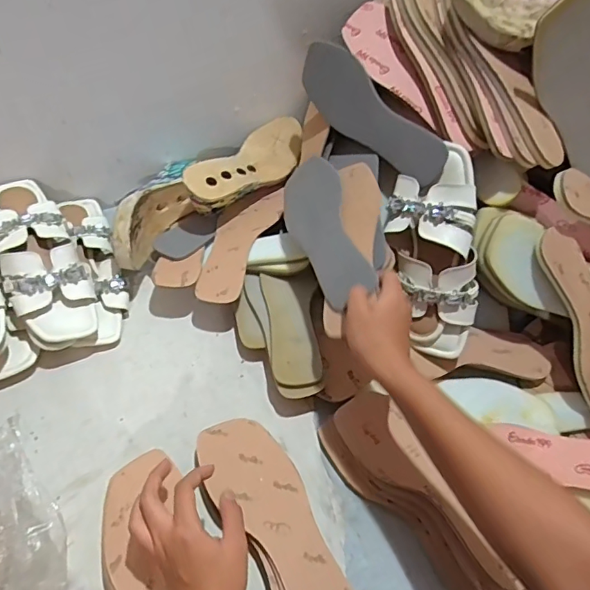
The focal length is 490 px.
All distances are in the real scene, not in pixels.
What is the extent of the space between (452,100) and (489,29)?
7.8 centimetres

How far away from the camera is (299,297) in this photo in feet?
2.082

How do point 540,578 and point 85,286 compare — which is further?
point 85,286

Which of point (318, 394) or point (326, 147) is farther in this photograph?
point (326, 147)

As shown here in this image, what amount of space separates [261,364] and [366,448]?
0.171m

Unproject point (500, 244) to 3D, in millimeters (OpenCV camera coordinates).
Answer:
(242, -60, 579)

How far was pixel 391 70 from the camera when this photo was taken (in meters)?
0.596

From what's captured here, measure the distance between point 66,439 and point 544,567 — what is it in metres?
0.488

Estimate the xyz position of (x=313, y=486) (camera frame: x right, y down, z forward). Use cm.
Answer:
(2.1, 21.2, 54.3)

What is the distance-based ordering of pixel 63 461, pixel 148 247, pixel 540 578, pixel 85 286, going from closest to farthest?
pixel 540 578, pixel 63 461, pixel 85 286, pixel 148 247

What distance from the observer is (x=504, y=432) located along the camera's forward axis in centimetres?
56.4

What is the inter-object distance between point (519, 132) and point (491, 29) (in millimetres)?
111

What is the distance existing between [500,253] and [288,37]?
0.405 m

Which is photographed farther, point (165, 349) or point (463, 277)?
point (165, 349)

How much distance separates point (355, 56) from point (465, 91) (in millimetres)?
145

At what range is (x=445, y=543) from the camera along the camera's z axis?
1.652 ft

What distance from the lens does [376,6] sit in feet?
2.052

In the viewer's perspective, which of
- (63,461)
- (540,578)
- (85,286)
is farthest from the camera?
(85,286)

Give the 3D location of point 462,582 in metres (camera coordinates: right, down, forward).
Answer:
(0.167, 0.287, 0.489)

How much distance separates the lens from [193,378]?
24.21 inches

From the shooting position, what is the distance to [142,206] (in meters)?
0.647

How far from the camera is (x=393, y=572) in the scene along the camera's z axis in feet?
1.677

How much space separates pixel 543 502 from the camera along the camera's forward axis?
1.193 feet
